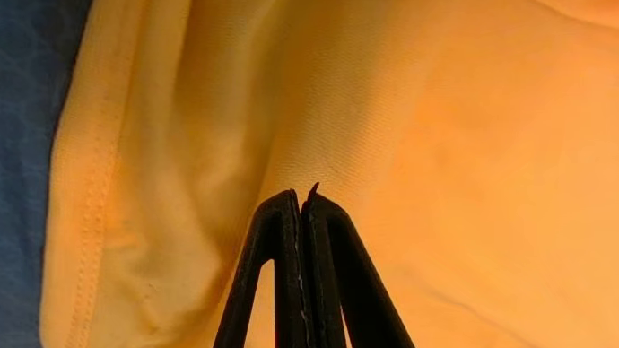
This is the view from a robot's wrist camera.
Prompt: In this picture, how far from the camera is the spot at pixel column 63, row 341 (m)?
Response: 0.147 m

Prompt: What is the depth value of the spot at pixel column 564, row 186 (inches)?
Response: 7.3 in

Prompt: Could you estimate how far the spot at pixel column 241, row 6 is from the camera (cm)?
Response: 12.0 cm

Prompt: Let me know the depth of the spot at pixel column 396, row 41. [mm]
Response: 128 mm

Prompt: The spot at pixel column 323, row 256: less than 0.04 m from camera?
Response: no

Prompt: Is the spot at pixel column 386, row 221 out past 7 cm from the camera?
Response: yes

